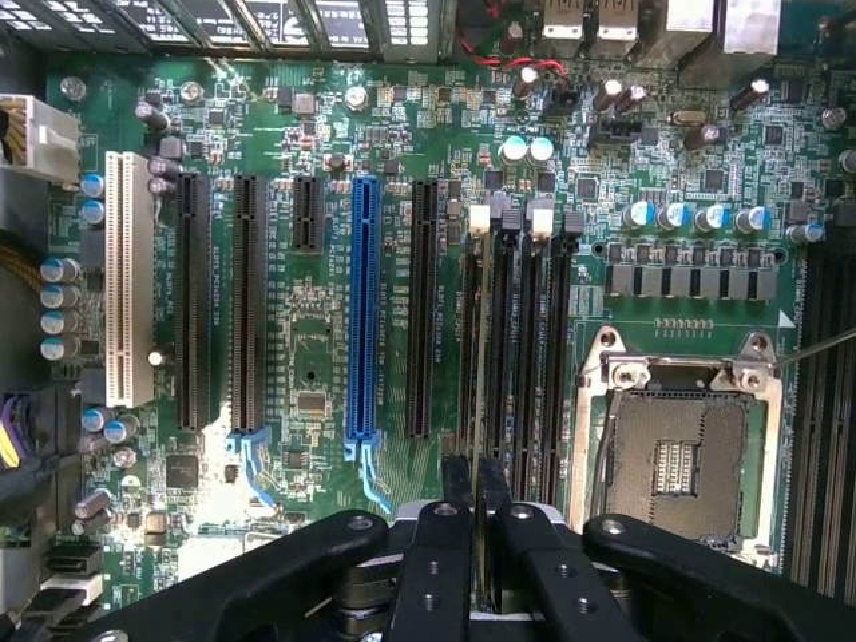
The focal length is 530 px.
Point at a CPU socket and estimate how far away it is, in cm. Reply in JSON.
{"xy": [674, 455], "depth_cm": 19.2}
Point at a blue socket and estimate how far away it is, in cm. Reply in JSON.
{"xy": [364, 306], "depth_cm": 18.4}
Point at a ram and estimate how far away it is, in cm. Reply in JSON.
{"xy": [478, 348], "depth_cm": 18.6}
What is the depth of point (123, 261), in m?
0.172
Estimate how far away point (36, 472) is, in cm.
14.0
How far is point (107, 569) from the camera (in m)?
0.193
